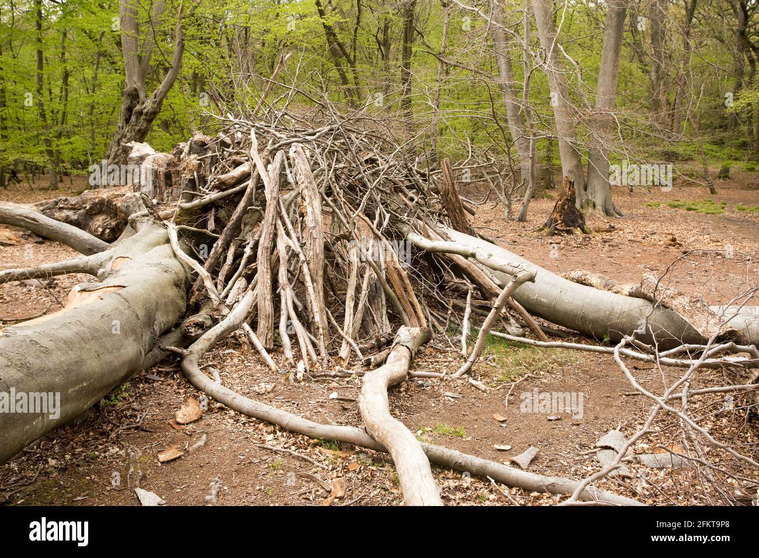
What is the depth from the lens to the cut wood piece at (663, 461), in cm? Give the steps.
Edges: (639, 460), (688, 460)
True size parallel to the image plane ~ 32.5 cm
Size in pixels = 688 - 639 = 49 px
Focal length ~ 520 px
Distance from the camera = focal length * true size / size in pixels = 520 * 32.5 / 49 = 344.9 cm
